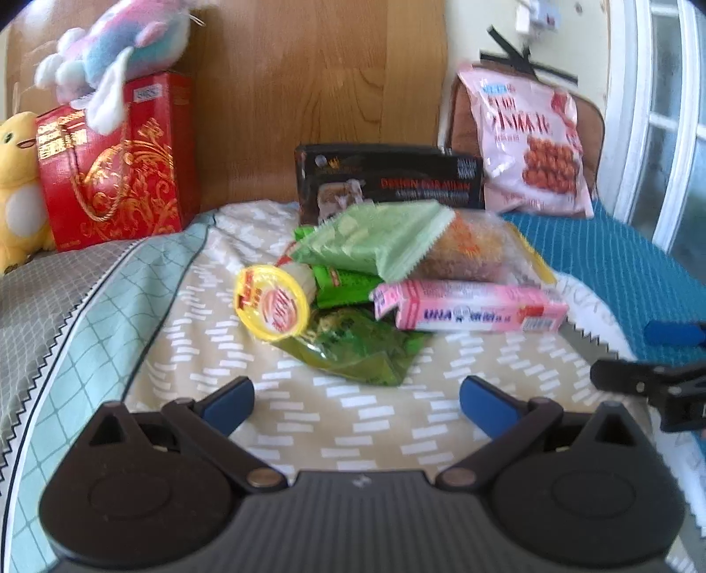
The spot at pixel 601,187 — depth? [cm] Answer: Roughly 54 centimetres.
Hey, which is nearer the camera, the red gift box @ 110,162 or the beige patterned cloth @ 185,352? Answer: It's the beige patterned cloth.
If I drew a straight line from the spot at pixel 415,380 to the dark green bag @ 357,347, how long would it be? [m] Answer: Approximately 0.03 metres.
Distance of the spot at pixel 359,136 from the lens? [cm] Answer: Its depth is about 43 centimetres.
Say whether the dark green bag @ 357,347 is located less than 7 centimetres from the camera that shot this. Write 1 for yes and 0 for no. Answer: 0
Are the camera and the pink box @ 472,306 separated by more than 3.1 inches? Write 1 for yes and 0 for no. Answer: 1
